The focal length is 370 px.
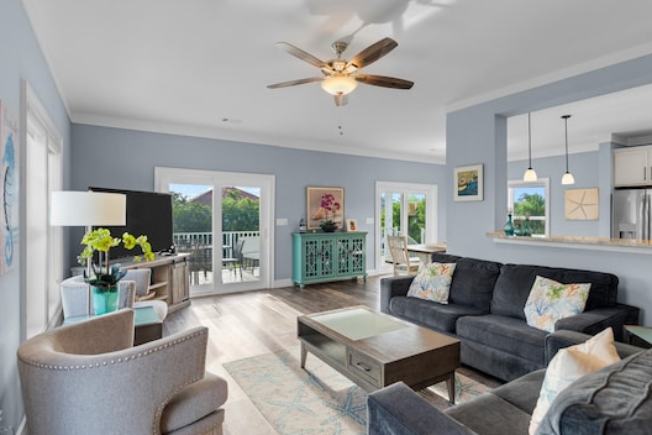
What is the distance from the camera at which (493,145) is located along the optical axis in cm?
394

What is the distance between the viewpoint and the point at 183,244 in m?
5.81

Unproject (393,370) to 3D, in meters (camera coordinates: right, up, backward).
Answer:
(0.40, -0.90, -2.20)

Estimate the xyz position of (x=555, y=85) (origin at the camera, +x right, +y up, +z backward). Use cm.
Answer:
(215, 124, -336)

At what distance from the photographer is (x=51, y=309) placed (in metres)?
3.47

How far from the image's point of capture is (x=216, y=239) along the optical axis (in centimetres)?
602

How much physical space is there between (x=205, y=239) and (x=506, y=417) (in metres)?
5.16

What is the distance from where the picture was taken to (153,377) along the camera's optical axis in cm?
157

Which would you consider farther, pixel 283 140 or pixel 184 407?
pixel 283 140

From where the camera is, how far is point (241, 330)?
4.20 metres

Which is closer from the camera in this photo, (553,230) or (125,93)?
(125,93)

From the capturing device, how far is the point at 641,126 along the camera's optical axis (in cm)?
514

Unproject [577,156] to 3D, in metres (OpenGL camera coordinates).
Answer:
(4.65, 1.13, -6.59)

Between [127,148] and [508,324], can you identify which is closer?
[508,324]

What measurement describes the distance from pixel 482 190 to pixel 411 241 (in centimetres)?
433

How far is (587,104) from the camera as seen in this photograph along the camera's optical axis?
13.8ft

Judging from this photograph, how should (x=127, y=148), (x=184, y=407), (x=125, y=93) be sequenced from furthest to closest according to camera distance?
(x=127, y=148) → (x=125, y=93) → (x=184, y=407)

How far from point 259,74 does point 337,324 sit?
7.78ft

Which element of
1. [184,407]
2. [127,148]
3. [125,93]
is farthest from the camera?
[127,148]

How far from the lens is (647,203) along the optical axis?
515cm

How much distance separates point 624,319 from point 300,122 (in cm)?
431

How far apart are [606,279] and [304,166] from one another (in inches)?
194

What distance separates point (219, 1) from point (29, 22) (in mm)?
1193
